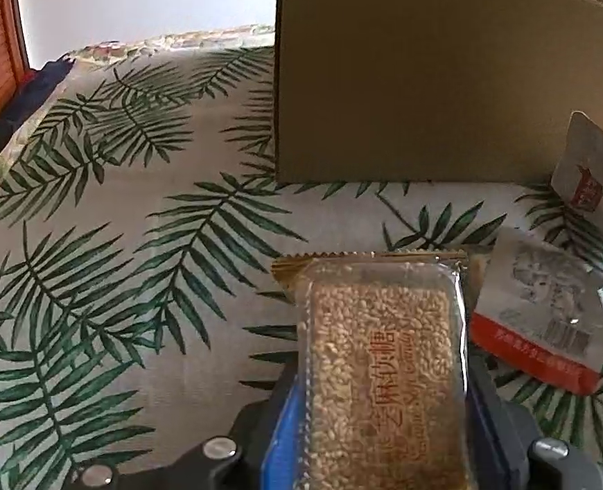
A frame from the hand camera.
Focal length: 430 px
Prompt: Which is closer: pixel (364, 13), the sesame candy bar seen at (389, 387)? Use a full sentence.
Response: Of pixel (364, 13) and the sesame candy bar seen at (389, 387), the lower depth value goes to the sesame candy bar seen at (389, 387).

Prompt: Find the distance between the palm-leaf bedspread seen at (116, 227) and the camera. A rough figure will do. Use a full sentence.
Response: The distance from the camera to the palm-leaf bedspread seen at (116, 227) is 20 centimeters.

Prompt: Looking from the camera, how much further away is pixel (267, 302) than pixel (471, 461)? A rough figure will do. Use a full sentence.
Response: Taking pixel (471, 461) as the reference, pixel (267, 302) is farther away by 8 centimeters.

